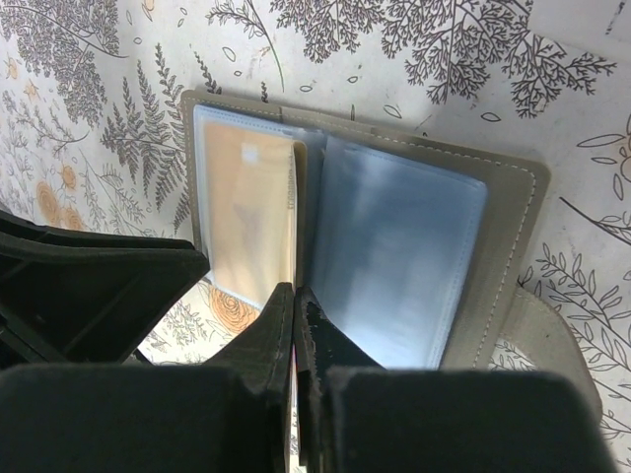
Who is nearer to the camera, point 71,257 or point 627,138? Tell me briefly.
The nearer one is point 627,138.
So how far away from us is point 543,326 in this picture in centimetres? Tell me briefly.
Depth: 14 cm.
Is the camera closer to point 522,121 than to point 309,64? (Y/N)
Y.
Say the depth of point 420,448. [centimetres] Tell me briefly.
Maybe 3 cm.
